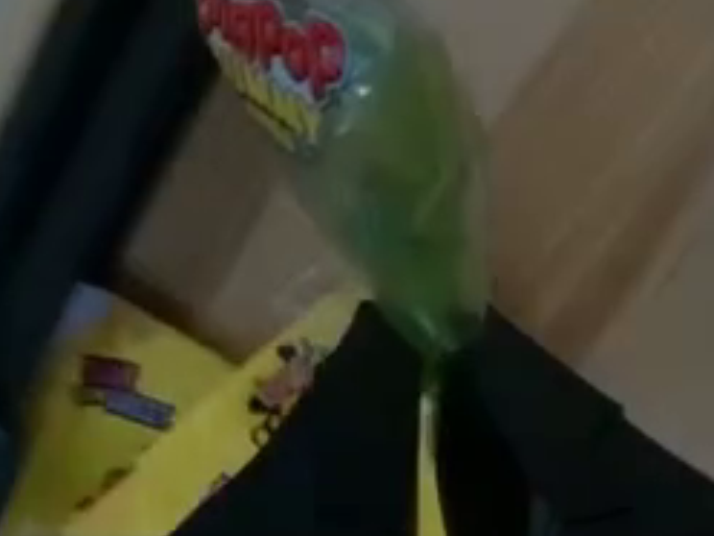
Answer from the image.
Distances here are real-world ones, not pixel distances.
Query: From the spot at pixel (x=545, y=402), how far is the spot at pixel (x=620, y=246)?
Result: I'd say 5.5 centimeters.
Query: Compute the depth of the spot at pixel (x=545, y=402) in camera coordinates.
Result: Maybe 7.9 centimeters.
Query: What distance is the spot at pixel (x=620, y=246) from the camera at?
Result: 12.8 centimeters.
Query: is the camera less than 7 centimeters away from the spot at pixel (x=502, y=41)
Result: No.
